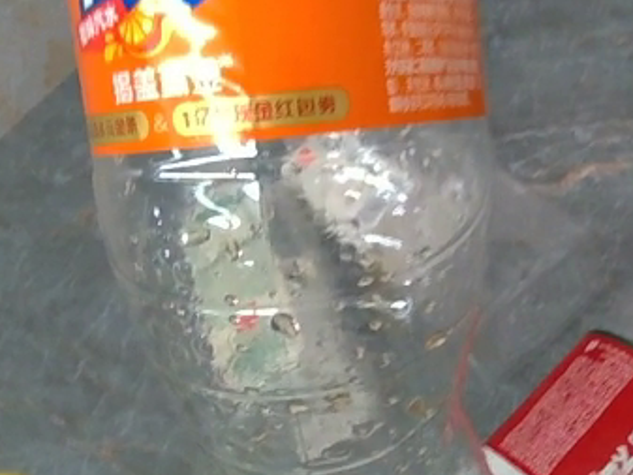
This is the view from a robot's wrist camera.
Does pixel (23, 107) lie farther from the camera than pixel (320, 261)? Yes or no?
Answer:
yes
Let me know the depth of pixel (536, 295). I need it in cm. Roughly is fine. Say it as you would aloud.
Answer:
thirty-one centimetres
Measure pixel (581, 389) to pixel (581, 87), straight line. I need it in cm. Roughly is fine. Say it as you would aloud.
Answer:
twenty-one centimetres
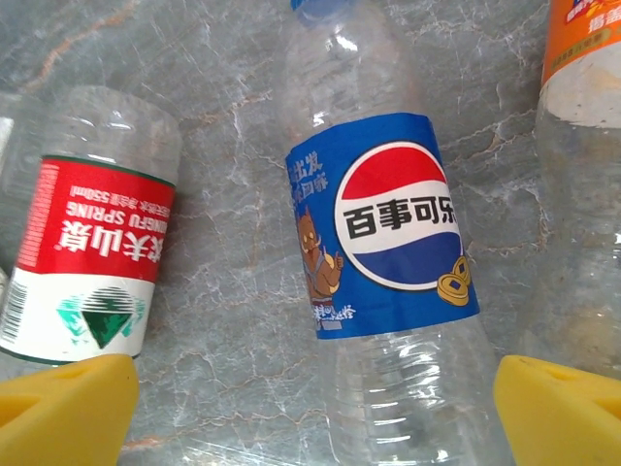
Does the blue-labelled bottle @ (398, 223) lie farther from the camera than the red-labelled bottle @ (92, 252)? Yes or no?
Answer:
no
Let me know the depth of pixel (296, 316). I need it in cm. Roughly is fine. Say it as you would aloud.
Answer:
nineteen centimetres
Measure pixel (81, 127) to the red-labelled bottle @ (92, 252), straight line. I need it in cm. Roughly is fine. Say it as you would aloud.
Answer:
six centimetres
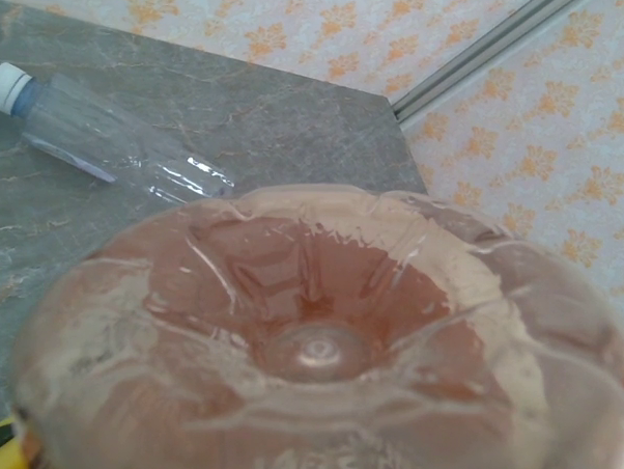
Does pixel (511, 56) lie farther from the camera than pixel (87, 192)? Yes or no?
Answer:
yes
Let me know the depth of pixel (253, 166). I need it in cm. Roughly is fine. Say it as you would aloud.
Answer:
forty-five centimetres
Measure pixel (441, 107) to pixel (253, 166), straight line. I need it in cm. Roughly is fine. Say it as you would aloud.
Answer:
forty-three centimetres
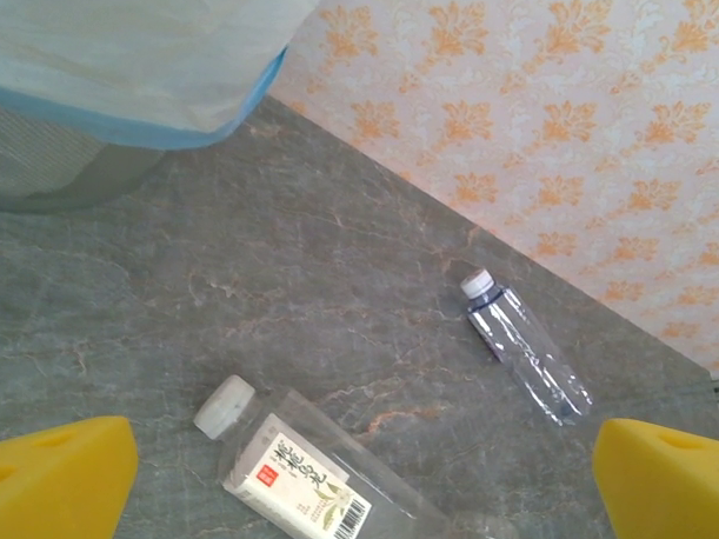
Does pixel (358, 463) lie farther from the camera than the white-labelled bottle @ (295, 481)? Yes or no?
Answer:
yes
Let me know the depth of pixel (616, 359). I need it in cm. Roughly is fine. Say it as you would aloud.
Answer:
sixty-three centimetres
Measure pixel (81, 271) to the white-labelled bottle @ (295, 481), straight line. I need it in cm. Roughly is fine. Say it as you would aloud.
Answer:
twenty centimetres
